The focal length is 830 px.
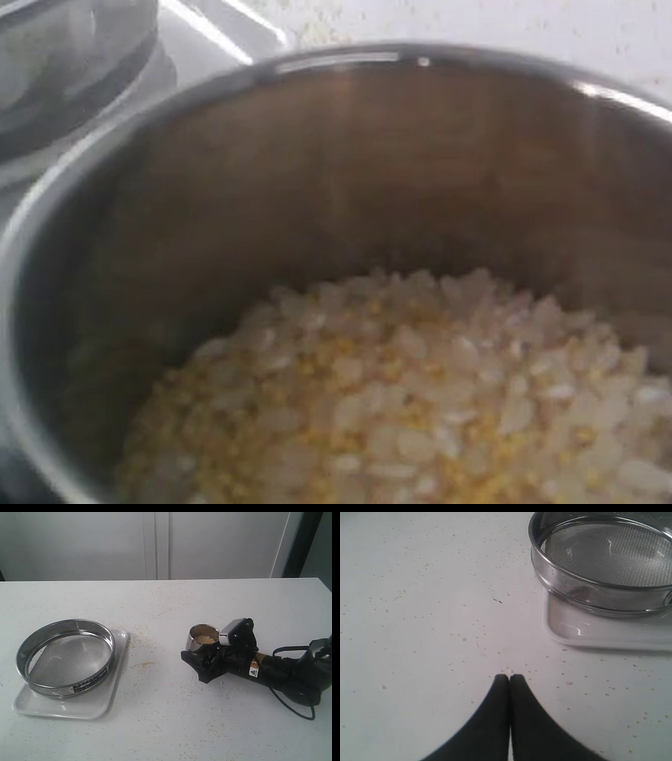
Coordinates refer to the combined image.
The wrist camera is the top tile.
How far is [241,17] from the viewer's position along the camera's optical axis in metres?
0.336

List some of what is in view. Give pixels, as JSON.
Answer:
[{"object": "cup", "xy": [395, 323]}, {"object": "grains", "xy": [410, 432]}]

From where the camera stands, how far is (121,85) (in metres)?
0.303

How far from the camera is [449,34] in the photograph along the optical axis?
0.332m

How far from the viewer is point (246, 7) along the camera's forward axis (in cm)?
34.1

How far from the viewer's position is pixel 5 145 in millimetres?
270

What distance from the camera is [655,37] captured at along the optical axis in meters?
0.311

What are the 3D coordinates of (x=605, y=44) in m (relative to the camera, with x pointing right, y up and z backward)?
(0.104, 0.080, -0.312)

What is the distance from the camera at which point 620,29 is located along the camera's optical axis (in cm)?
32.0

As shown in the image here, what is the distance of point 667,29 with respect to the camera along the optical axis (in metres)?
0.317

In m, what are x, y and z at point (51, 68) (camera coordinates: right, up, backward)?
(-0.091, 0.059, -0.274)
